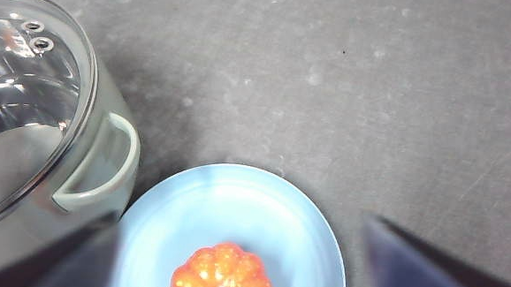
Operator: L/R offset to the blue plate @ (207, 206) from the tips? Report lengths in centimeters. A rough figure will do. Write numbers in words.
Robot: left by three centimetres
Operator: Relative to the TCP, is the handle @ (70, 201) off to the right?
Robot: no
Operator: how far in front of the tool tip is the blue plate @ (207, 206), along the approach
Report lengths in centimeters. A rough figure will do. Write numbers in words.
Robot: twenty-one centimetres
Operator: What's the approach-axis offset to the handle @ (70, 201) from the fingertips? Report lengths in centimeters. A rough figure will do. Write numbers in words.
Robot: eleven centimetres
